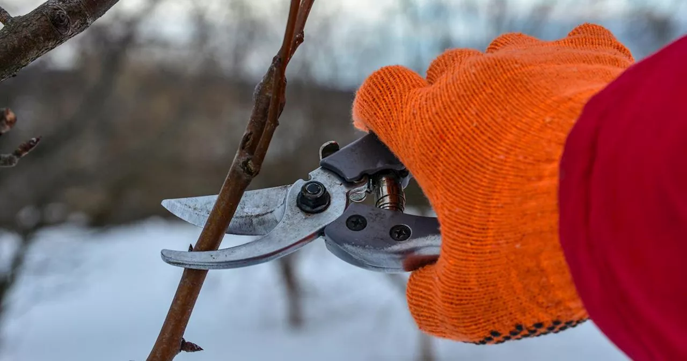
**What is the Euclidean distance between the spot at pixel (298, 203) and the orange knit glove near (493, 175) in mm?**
101 mm

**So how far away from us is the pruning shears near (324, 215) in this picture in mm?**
352 mm

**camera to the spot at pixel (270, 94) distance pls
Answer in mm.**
303 mm

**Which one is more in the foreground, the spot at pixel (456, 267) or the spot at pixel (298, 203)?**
The spot at pixel (456, 267)

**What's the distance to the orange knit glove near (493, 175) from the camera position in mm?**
285 mm

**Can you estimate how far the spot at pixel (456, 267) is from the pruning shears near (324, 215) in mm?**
80 mm

